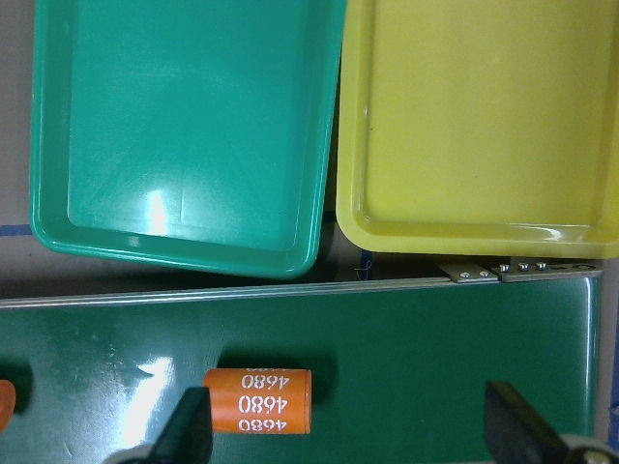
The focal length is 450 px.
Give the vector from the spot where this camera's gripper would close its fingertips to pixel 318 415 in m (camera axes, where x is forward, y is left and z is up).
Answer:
(0.197, 0.006, -0.088)

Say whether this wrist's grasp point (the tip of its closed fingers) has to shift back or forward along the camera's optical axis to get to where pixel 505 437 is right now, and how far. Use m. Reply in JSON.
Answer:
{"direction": "back", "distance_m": 0.032}

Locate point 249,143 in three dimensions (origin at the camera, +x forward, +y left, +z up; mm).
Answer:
(394, 55, 78)

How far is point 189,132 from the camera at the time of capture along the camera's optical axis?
0.395m

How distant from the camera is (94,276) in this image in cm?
41.9

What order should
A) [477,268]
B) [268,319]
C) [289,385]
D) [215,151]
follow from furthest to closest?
[215,151] → [477,268] → [268,319] → [289,385]

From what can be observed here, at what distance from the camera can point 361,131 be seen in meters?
0.377

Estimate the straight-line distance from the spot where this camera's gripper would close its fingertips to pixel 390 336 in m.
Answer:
0.195

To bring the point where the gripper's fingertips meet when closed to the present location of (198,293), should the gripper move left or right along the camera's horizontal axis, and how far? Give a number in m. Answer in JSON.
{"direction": "left", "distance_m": 0.100}

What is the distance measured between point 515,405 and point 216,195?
1.053 feet

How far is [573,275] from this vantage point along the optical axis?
13.35 inches

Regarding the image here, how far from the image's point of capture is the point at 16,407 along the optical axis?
36.0 centimetres

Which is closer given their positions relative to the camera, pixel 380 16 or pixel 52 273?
pixel 380 16

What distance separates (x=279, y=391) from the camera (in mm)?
323

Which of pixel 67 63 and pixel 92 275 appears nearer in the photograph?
pixel 67 63

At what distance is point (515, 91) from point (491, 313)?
0.190 metres

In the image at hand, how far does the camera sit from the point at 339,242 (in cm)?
40.9

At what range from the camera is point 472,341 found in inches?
13.66

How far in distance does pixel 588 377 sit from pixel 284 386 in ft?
0.780

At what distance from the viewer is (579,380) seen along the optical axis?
13.80 inches

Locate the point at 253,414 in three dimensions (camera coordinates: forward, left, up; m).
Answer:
(0.319, 0.041, -0.129)

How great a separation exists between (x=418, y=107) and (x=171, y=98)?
0.700 feet

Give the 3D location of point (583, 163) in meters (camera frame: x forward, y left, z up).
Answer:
(0.390, -0.236, 0.059)

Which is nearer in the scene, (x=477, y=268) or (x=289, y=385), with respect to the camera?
(x=289, y=385)

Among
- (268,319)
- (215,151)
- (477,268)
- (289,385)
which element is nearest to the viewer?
(289,385)

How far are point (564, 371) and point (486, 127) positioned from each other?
208mm

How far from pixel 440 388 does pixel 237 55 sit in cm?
32.0
